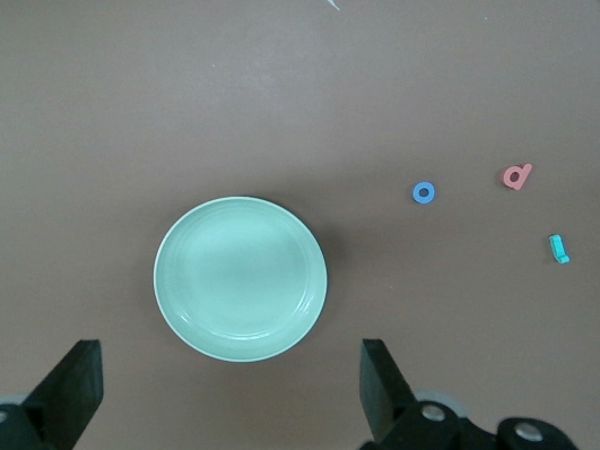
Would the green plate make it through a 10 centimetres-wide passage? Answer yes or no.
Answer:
No
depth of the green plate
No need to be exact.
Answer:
52 centimetres
